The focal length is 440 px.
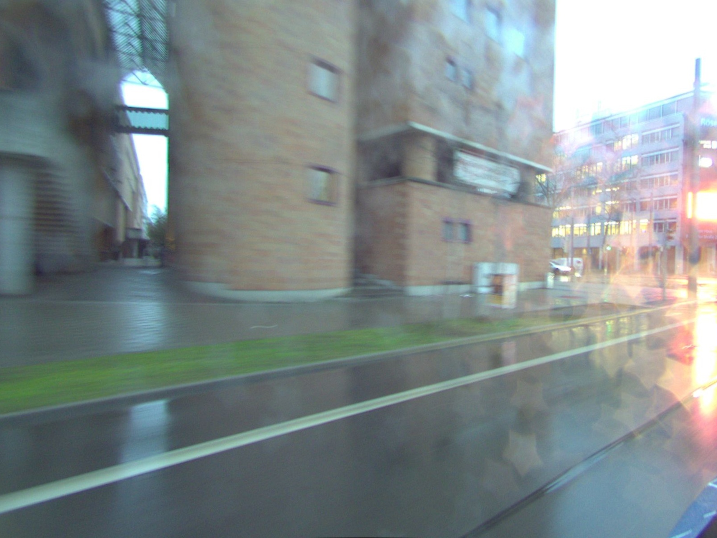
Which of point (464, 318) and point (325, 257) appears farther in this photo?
point (325, 257)

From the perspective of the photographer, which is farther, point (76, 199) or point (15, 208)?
point (76, 199)

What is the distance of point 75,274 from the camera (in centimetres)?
1675

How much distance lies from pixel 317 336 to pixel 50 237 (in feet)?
39.8

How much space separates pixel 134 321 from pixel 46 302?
3.58m

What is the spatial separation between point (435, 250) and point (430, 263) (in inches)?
23.4

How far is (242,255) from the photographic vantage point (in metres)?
13.6

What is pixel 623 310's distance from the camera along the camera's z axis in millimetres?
14796

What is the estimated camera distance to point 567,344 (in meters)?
8.73

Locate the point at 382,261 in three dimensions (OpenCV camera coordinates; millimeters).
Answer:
(1023, -313, 18400)

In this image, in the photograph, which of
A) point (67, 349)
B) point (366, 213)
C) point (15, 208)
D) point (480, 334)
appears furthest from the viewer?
point (366, 213)

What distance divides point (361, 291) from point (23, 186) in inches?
428

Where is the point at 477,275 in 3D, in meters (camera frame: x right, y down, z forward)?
(5.41, 0.30, 20.11)

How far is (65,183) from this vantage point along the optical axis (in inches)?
537

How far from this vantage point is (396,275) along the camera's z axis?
17.8 metres

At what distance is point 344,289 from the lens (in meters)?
15.7

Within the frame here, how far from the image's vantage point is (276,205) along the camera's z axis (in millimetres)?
13700

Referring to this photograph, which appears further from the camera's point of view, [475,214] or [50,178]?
[475,214]

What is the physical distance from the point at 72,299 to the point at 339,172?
27.8 feet

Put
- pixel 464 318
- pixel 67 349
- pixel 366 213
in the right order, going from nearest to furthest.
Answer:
pixel 67 349, pixel 464 318, pixel 366 213

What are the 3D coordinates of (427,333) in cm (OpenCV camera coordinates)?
(150, 134, 957)

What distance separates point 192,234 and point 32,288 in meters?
4.53

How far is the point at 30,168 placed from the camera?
12.5 metres
